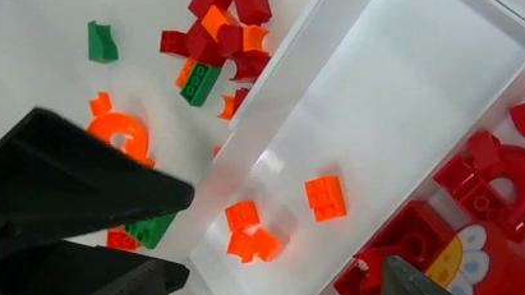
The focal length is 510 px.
Q1. If the photo were cut along a vertical line running between the green brick near <205, 75> and the small orange brick near <323, 190>, which piece would hold the small orange brick near <323, 190>, the left or right one? Answer in JSON.
A1. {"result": "right"}

Q2. Using pixel coordinates with the origin at the top-left corner, does the small orange brick near <323, 190> have a smaller x value than the green brick near <205, 75>? Answer in JSON.
A2. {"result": "no"}

